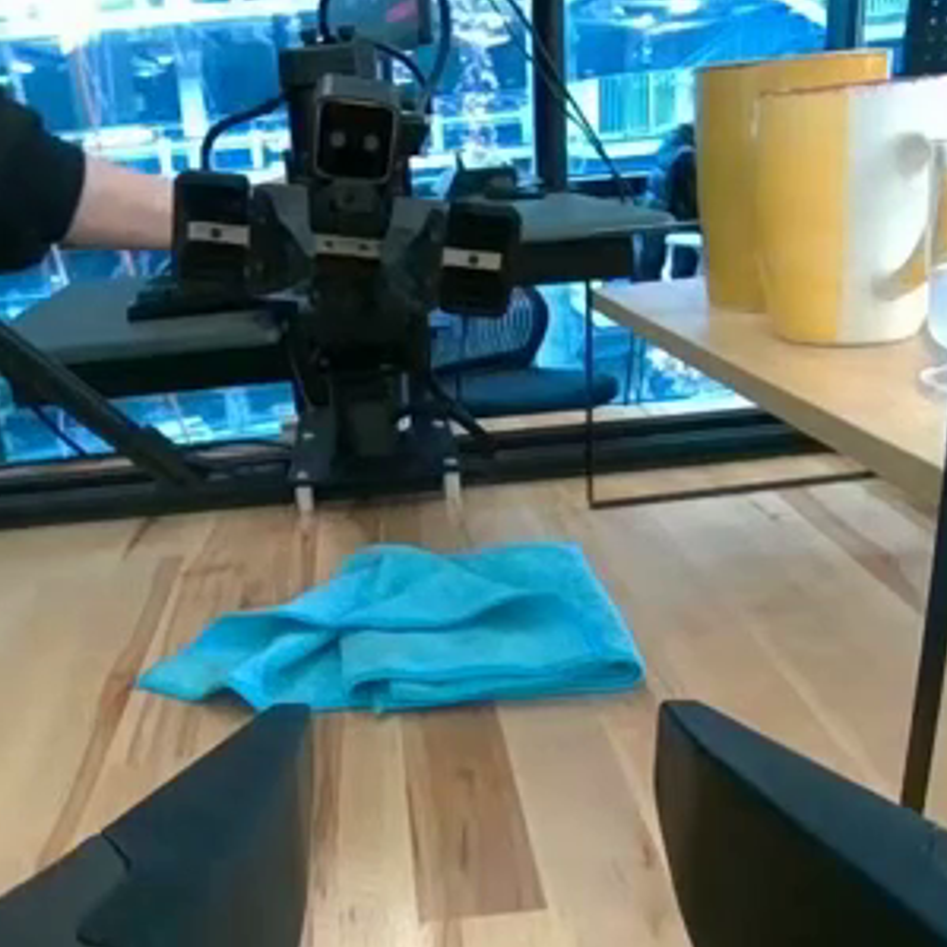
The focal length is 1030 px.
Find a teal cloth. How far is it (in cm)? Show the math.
Location: (432, 628)
Endpoints: (207, 628), (625, 628)
Apparent size = 625 - 207 = 418 px
Actual size: about 21.4 cm
Distance from the camera = focal length * actual size / apparent size = 1030 * 21.4 / 418 = 52.7 cm
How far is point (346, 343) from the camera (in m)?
0.729
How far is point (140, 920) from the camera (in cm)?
6.2
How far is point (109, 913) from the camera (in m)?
0.063
